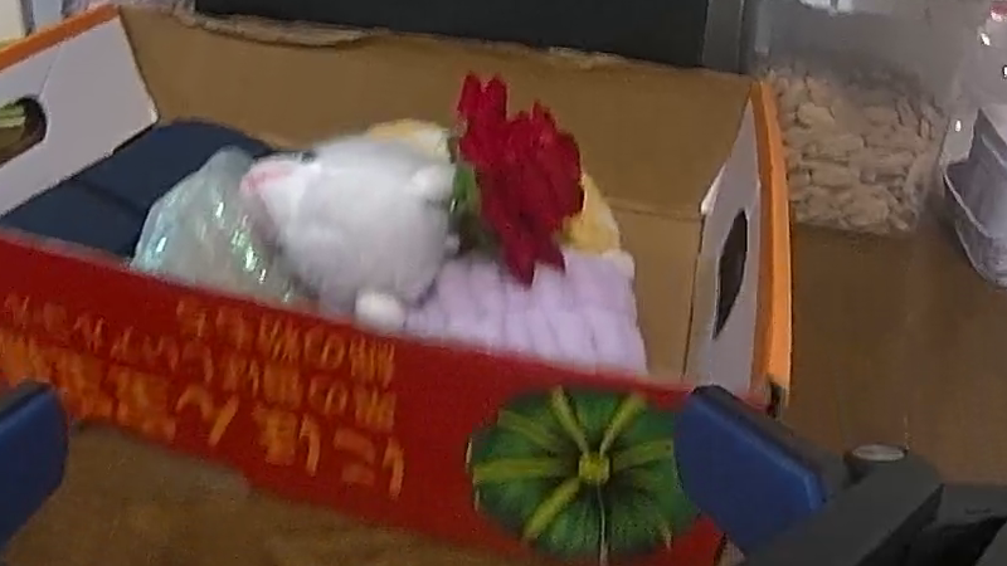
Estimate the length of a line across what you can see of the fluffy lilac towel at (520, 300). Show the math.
Physical size ~ 6.1 cm
Edge pixels: (431, 289), (636, 315)
Apparent size = sqrt((636 - 431)**2 + (315 - 289)**2) = 207 px
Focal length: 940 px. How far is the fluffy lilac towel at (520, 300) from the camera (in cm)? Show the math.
Depth = focal length * physical size / apparent size = 940 * 6.1 / 207 = 27.7 cm
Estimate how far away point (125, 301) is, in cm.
23.4
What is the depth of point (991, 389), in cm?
28.2
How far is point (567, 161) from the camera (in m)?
0.26
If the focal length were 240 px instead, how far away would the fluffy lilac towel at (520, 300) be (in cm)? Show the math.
Depth = focal length * physical size / apparent size = 240 * 6.1 / 207 = 7.1 cm
